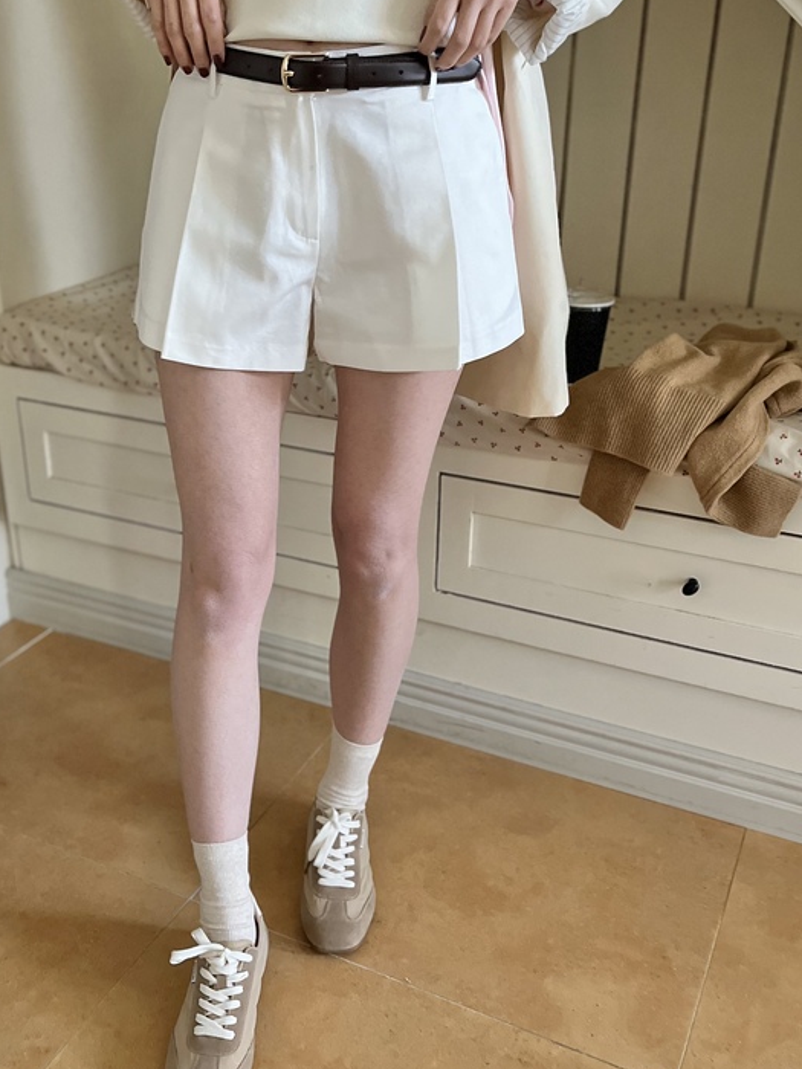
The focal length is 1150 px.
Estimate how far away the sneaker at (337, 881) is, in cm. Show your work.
Edge pixels: (348, 812), (332, 955)
Actual size across the view ≈ 18.5 cm
Apparent size = sqrt((348 - 332)^2 + (955 - 812)^2) = 144 px
Distance from the camera = focal length * actual size / apparent size = 1150 * 18.5 / 144 = 147.7 cm
